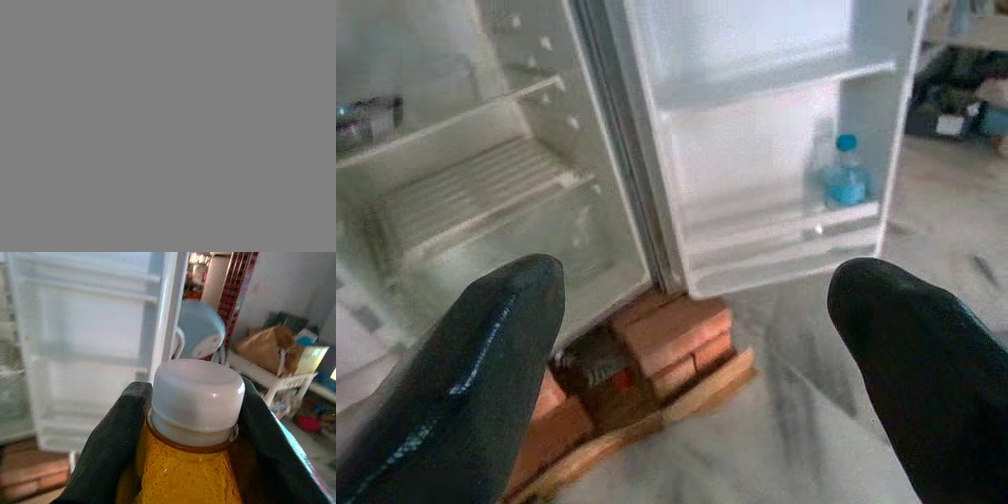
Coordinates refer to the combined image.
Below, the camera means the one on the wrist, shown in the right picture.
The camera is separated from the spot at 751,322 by 105.8 cm.
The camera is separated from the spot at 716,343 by 89.4 cm.
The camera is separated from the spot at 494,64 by 79.9 cm.
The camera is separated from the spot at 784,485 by 78.8 cm.
